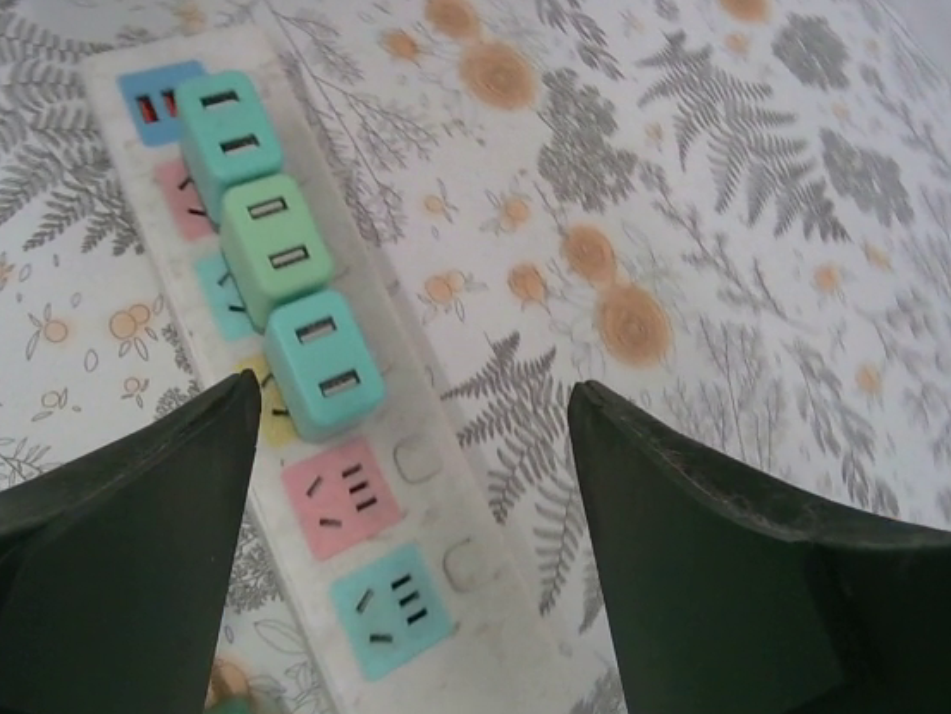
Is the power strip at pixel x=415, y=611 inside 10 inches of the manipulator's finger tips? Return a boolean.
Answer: True
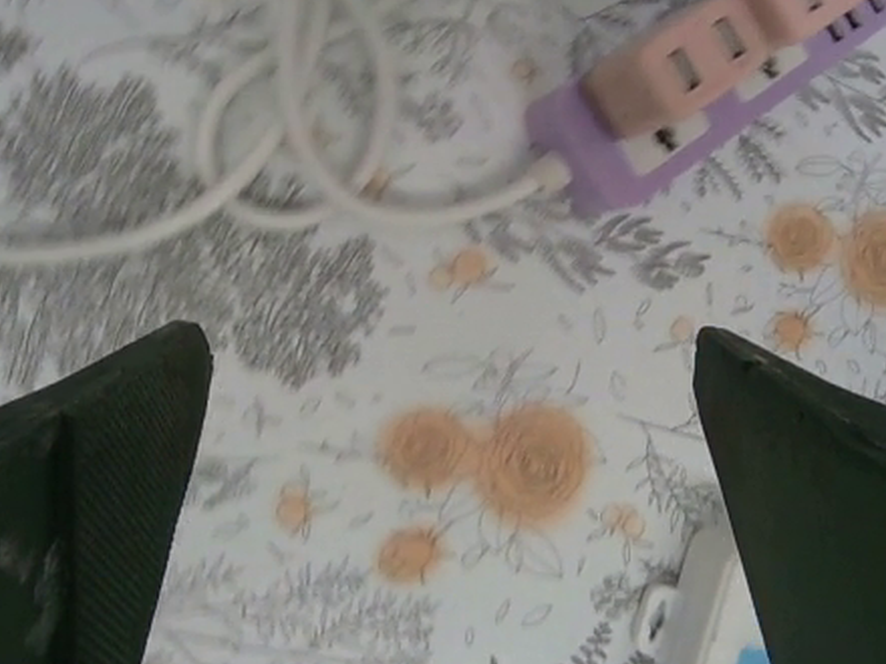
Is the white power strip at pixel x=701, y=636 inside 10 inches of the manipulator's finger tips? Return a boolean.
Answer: True
